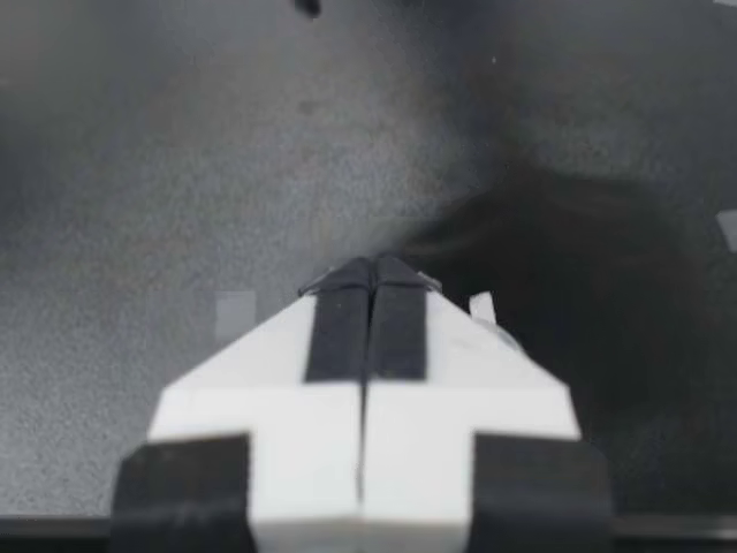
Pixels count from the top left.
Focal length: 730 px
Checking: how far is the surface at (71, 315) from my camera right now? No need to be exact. 35 centimetres
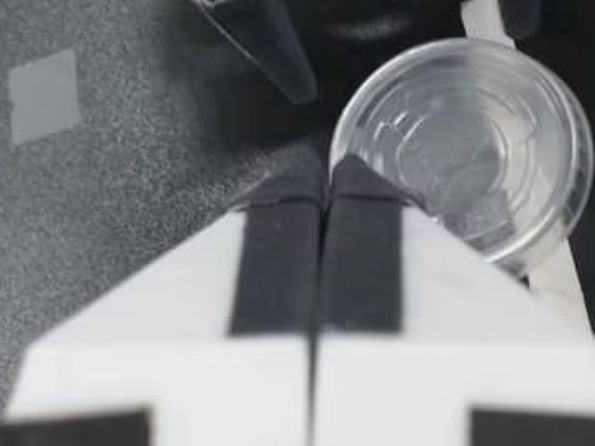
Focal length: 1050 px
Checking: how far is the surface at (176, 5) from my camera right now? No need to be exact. 25 centimetres
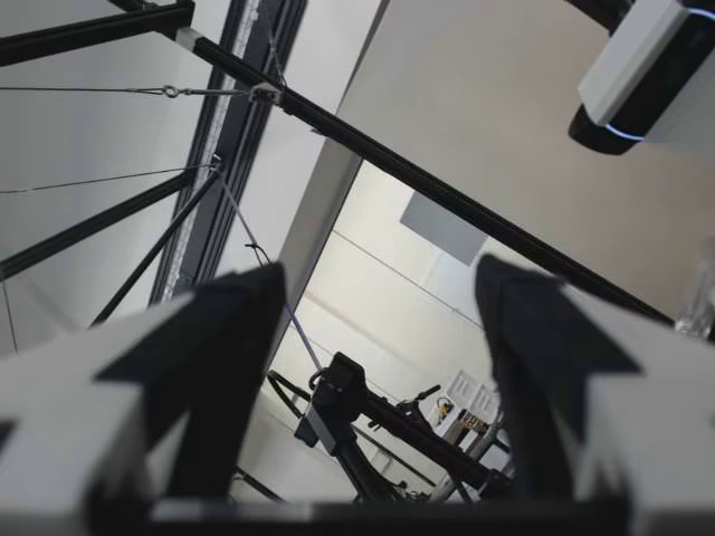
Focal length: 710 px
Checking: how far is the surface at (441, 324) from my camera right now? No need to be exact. 260 centimetres
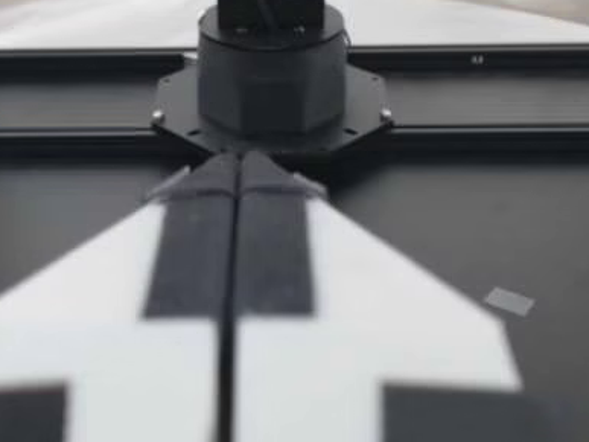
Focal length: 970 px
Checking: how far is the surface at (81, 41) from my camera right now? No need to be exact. 106 centimetres
